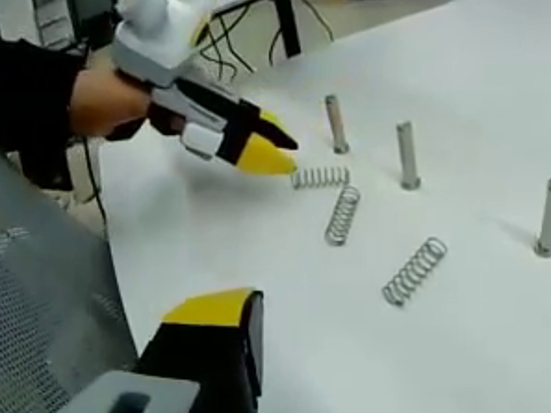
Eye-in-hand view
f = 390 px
**Find the distance between pixel (307,176) and the camera.**
36.3cm

**How far into the scene is pixel (444,73), counting from the camera?**
46.2cm

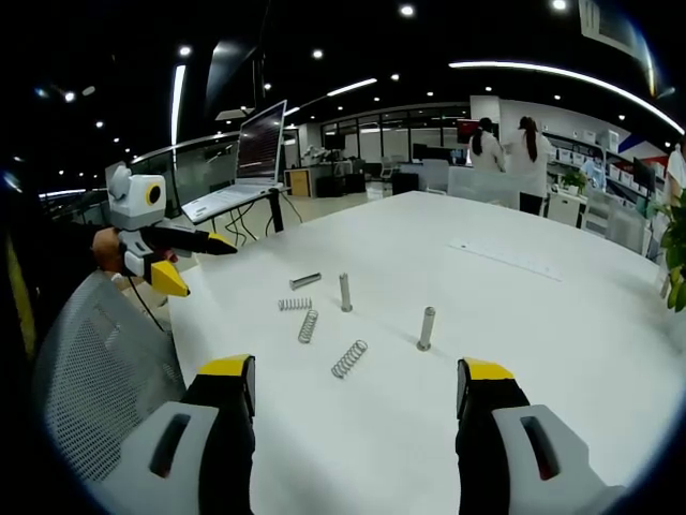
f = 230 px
**Find the distance between pixel (522,220) and the camera.**
68.6cm

**How far into the scene is pixel (455,361), counting from the camera?**
22.5cm

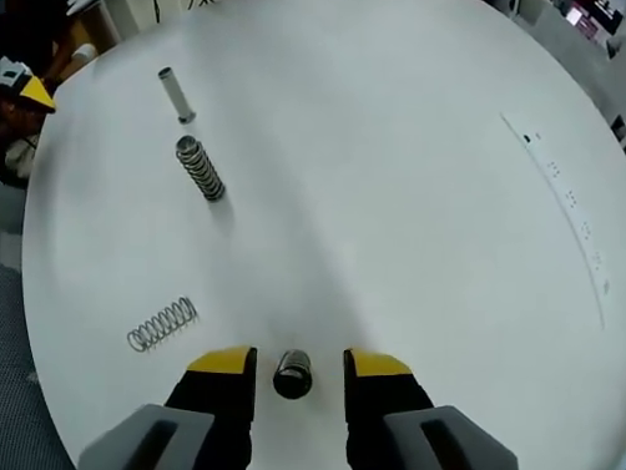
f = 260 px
**Find the distance between pixel (459,230) and the camera.**
17.8cm

**How far into the scene is pixel (358,85), counting from the camera?**
22.5cm

